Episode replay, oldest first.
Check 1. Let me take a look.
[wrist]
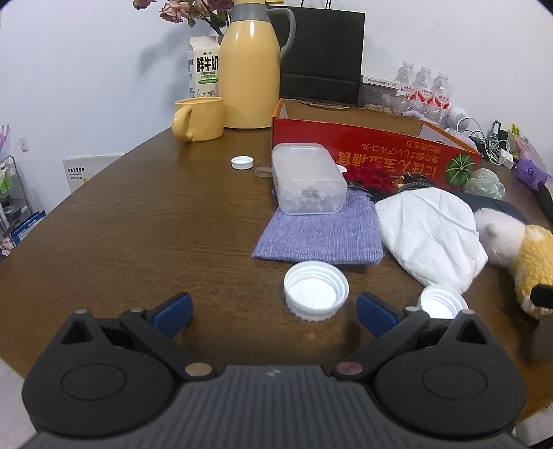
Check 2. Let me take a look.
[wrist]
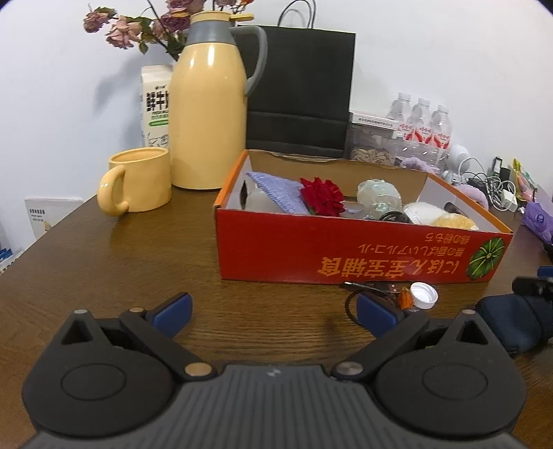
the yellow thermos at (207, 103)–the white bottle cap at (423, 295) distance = 38.6 cm.
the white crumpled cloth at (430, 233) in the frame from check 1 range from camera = 18.5 cm.
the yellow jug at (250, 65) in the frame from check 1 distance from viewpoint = 45.2 cm.
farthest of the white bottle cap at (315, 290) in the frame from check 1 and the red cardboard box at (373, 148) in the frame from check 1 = The red cardboard box.
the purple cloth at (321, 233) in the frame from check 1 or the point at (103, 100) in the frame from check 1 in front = The purple cloth at (321, 233) in the frame from check 1.
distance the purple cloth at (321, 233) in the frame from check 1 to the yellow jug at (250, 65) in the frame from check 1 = 42.5 cm.
